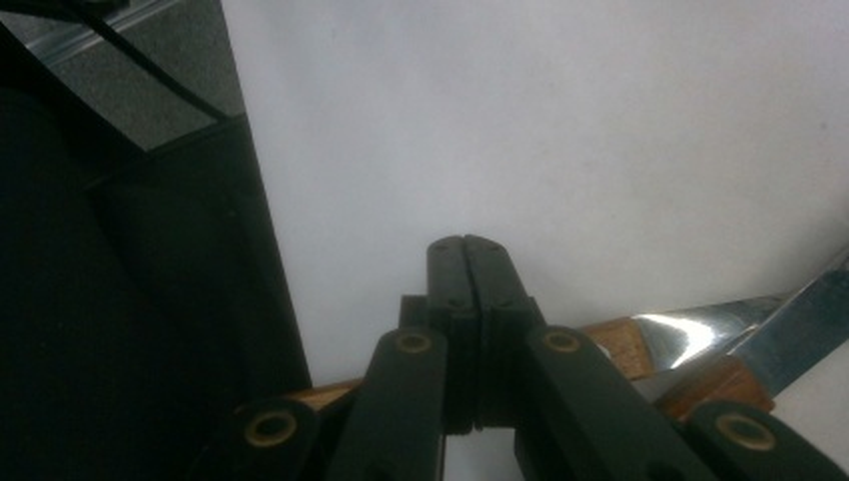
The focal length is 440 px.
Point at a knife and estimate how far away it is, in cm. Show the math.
Position in the image: (803, 331)
Endpoints: (755, 332), (794, 380)
Apparent span = sqrt((794 - 755)^2 + (380 - 332)^2) = 62 px
Real span: about 1.2 cm
Depth = focal length * real span / apparent span = 440 * 1.2 / 62 = 8.5 cm
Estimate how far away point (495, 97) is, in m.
0.123
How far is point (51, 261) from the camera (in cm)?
14.2
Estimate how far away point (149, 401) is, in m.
0.128
